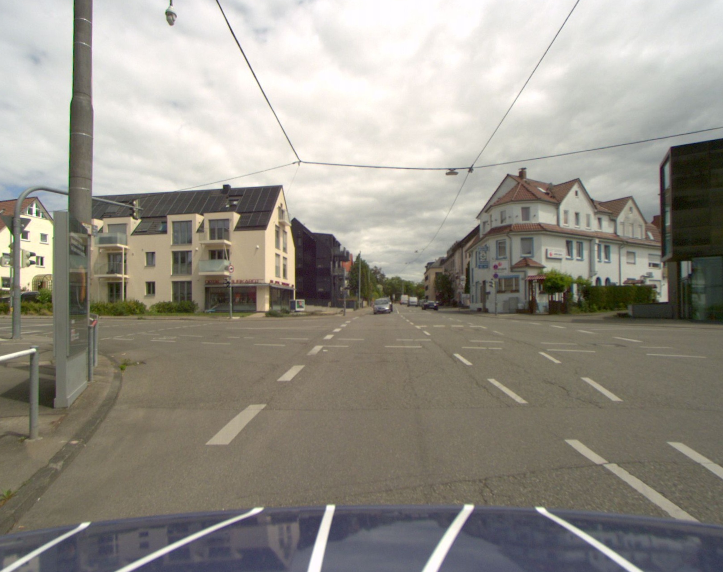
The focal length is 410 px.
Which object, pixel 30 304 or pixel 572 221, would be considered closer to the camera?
pixel 30 304

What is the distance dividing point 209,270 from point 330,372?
2931cm

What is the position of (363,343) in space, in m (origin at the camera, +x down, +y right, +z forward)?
(1.90, 0.00, 13.47)

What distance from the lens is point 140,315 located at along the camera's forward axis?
31.7 metres

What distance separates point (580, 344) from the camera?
43.2ft

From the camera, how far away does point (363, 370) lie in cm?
880

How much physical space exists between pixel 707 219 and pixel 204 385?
2723cm

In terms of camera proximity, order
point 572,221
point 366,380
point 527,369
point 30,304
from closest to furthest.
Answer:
1. point 366,380
2. point 527,369
3. point 30,304
4. point 572,221

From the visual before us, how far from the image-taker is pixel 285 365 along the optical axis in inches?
371

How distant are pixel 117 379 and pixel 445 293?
71338mm

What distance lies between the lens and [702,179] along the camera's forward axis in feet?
77.8

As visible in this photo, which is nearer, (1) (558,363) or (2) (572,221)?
(1) (558,363)

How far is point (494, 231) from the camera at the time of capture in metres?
40.0

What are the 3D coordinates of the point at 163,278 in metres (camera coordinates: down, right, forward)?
(-0.67, -18.42, 36.46)

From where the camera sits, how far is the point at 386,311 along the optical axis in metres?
40.3

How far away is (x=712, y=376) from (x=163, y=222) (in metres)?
40.2

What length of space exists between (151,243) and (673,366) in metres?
38.4

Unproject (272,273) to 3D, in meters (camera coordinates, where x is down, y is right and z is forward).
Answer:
(-1.14, -8.38, 37.16)

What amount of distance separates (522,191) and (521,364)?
34502mm

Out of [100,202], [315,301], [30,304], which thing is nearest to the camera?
[100,202]

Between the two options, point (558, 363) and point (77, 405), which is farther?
point (558, 363)

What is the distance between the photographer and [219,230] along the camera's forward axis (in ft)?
120

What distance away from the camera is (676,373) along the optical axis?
335 inches
